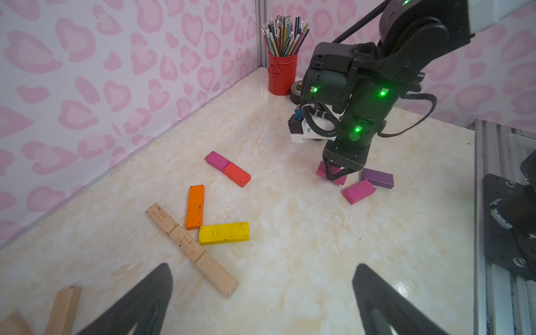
### Relative to where the hand is now, is the yellow block at (x=216, y=234) left or right?
Left

### What is the remaining forward travel for the fingers to reach the yellow block at (x=216, y=234)? Report lengths in millimetres.
Approx. 189 mm

### tool tip to the purple block at (x=378, y=178), distance please
Report lengths in millimetres.
Approx. 390 mm

### From the tips of the fingers, how far forward along the approach axis is the orange block at (x=196, y=200)? Report lengths in millimetres.
Approx. 251 mm

